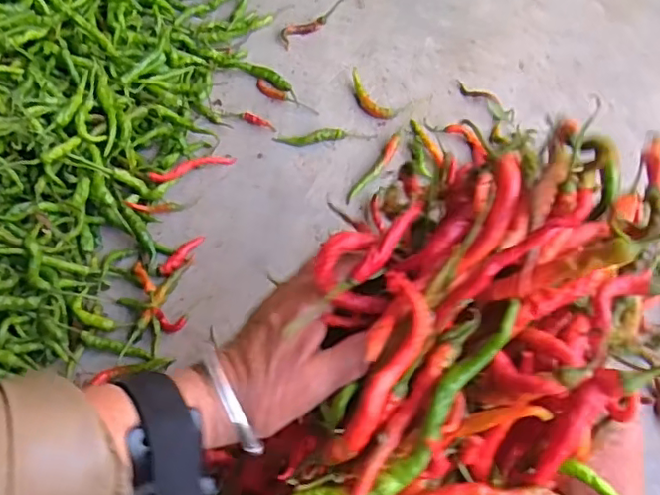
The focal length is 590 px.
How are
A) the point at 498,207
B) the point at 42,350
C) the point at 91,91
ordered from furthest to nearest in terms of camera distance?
the point at 91,91 > the point at 42,350 > the point at 498,207

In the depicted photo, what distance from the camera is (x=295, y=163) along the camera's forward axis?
0.68m

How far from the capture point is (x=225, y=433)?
0.963 ft

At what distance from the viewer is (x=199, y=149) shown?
67.6 cm

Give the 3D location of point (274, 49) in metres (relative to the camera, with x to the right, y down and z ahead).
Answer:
(-0.070, -0.252, 0.756)

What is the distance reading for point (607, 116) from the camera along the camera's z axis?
0.74 m

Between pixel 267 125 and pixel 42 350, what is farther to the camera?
pixel 267 125

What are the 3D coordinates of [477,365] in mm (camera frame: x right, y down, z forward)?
(70, 56, 280)

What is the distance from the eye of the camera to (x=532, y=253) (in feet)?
0.88

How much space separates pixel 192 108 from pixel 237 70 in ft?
0.26

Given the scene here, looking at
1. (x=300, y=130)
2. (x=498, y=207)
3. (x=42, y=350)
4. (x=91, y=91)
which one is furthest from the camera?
(x=300, y=130)

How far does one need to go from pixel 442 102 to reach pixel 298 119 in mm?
179

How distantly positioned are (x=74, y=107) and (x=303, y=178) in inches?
9.60

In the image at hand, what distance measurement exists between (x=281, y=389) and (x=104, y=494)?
8.7 centimetres

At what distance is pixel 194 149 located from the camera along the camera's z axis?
26.52 inches

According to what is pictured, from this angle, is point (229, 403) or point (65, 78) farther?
point (65, 78)

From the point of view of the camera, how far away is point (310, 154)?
68.2 cm

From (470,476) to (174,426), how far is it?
146mm

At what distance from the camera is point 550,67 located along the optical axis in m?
0.77

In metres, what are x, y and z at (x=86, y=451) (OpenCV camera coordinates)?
(-0.098, 0.082, 0.243)

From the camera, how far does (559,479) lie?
308mm

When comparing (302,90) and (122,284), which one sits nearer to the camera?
(122,284)

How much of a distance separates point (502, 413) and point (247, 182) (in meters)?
0.46
